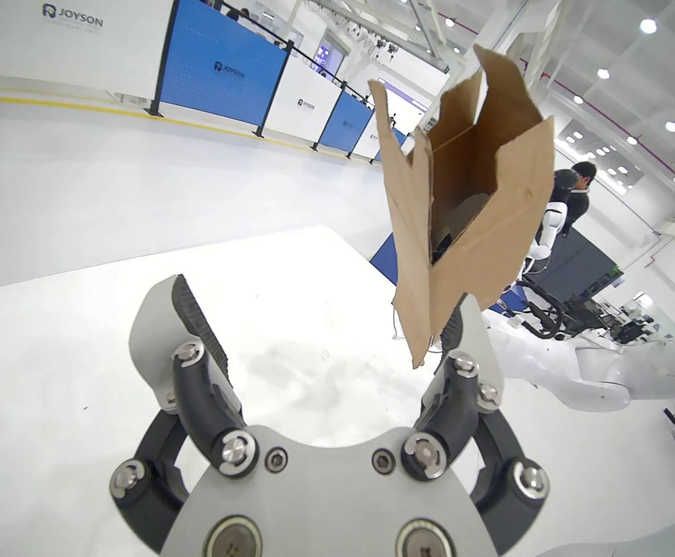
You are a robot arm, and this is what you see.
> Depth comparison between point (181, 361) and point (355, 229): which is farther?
point (355, 229)
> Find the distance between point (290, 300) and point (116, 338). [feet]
0.9
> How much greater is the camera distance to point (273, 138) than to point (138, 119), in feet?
5.5
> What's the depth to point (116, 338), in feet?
1.0
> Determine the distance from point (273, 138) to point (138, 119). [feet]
6.7
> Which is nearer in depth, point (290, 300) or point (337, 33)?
point (290, 300)
